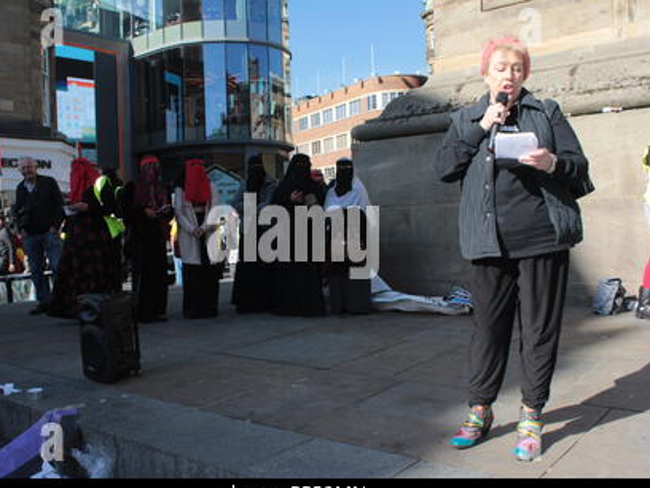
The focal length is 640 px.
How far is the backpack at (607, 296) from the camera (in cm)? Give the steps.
Endpoints: (609, 277), (609, 315)
True size: about 33.5 cm
Apparent size = 315 - 277 = 38 px
Distance from the camera = focal length * true size / apparent size = 640 * 33.5 / 38 = 564.2 cm
